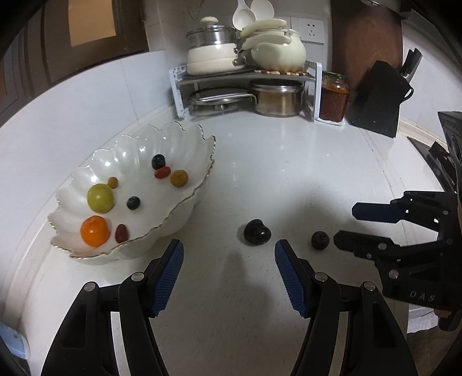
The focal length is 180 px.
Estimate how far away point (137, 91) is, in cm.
36.7
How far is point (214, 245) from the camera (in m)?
0.198
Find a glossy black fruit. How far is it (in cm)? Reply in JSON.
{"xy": [256, 232], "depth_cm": 18.1}
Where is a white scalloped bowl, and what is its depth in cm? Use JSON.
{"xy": [185, 208], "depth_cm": 16.6}
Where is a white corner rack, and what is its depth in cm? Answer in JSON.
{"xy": [316, 87], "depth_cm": 33.5}
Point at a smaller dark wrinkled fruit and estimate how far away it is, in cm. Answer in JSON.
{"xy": [320, 239], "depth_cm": 17.2}
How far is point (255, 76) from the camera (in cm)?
36.3
